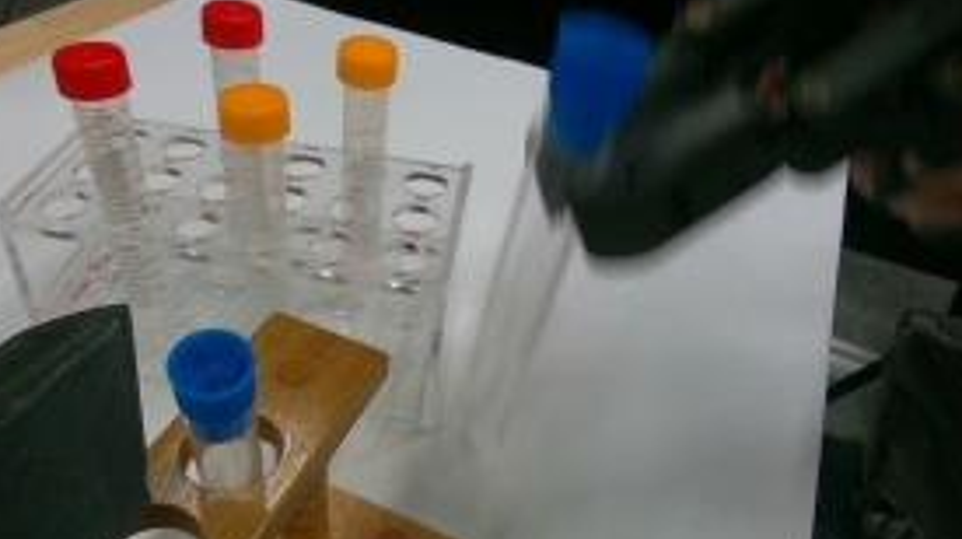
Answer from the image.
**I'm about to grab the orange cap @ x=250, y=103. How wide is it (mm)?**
I'd put it at 20 millimeters.

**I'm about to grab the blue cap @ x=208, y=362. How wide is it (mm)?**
I'd put it at 14 millimeters.

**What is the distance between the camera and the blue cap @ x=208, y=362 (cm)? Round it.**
Depth: 14 centimeters.

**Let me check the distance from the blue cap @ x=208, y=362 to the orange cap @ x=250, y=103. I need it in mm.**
My estimate is 105 millimeters.

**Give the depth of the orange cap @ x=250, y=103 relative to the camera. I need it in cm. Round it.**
It's 22 centimeters away.

